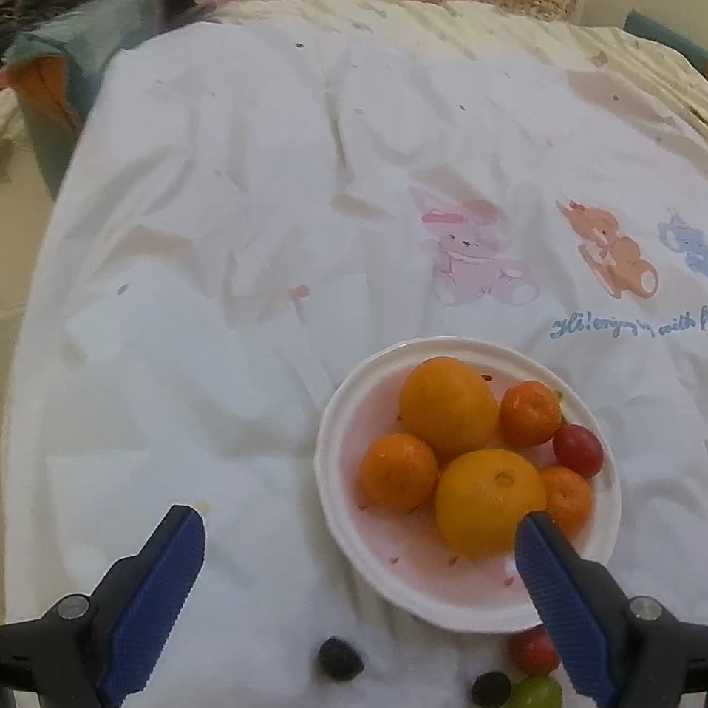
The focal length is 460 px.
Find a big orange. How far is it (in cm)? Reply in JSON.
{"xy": [488, 491], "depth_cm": 22.1}
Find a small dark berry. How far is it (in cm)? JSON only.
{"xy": [341, 664], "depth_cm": 19.6}
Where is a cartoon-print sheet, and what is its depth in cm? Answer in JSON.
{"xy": [283, 200], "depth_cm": 38.1}
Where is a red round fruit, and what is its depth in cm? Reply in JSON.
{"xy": [579, 450], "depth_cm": 26.5}
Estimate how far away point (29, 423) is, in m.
0.265
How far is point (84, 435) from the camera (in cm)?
24.8
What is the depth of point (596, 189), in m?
0.461
